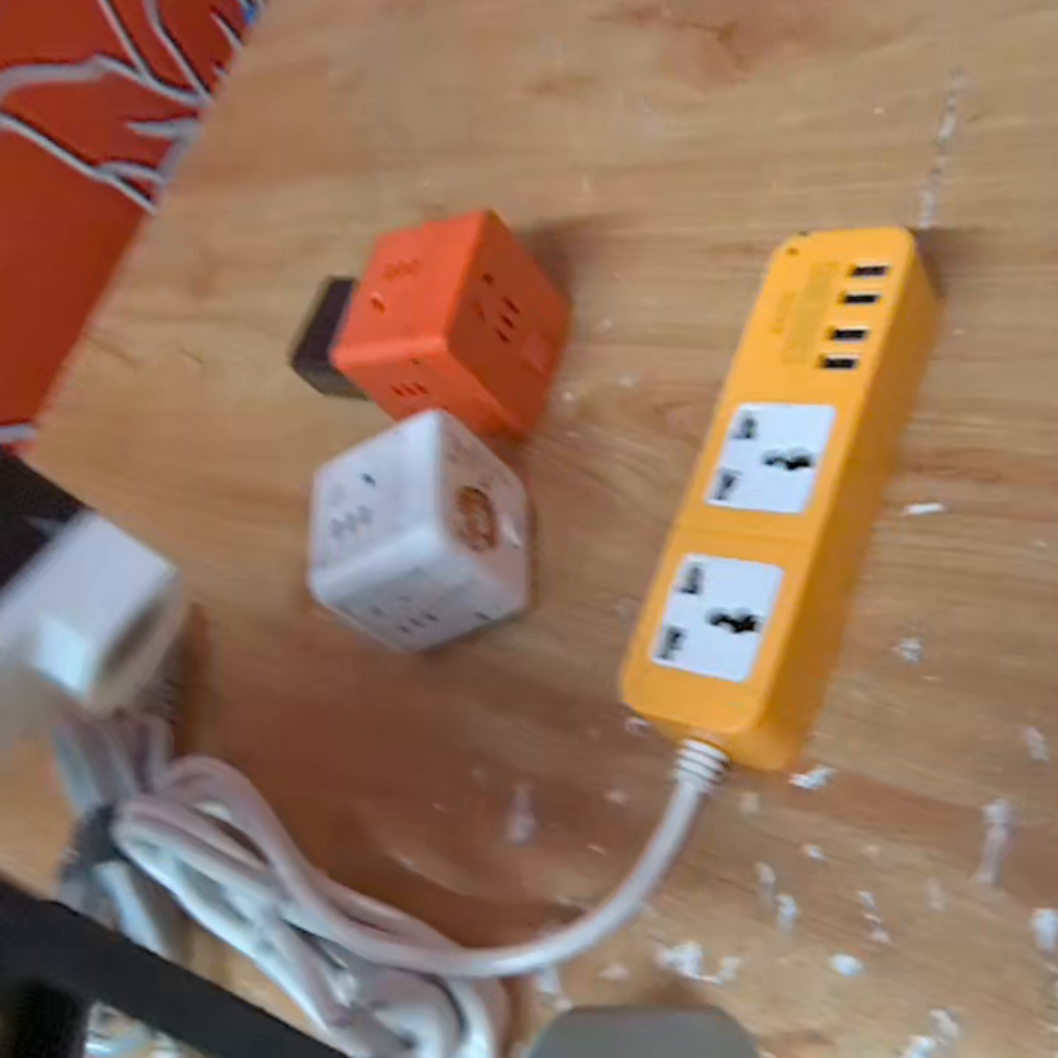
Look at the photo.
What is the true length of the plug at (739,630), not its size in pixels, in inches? 6.3
